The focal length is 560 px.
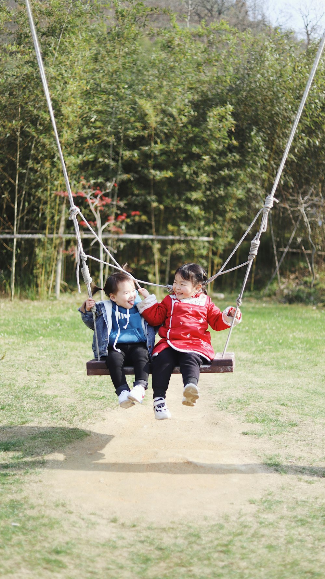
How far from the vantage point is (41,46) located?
23.7 ft

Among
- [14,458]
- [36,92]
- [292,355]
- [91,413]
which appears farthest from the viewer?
[36,92]

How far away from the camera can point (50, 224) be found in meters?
7.74

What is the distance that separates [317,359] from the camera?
4.98 m

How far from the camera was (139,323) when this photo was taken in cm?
301

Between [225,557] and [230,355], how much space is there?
117cm

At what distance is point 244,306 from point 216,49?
376cm

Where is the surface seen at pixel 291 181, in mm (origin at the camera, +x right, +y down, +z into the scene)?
(1967, -1646, 8625)

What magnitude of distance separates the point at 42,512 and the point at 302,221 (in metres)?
7.64

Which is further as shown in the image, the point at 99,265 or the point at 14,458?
the point at 99,265

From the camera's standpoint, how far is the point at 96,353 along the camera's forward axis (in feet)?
9.54

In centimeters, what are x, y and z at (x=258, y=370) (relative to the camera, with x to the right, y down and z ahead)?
(78, 66, 459)

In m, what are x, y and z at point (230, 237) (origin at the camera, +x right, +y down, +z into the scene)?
(1.06, -0.80, 8.73)

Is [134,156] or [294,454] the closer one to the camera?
[294,454]

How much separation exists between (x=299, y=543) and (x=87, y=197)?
6.06 meters

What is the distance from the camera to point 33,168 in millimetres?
7551

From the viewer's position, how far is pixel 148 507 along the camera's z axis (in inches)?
87.9

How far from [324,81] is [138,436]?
6611 millimetres

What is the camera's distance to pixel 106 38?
7594 mm

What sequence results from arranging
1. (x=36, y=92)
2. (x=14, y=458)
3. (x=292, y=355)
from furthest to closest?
(x=36, y=92), (x=292, y=355), (x=14, y=458)

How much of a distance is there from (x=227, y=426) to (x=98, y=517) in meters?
1.28

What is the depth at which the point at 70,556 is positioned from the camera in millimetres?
1872
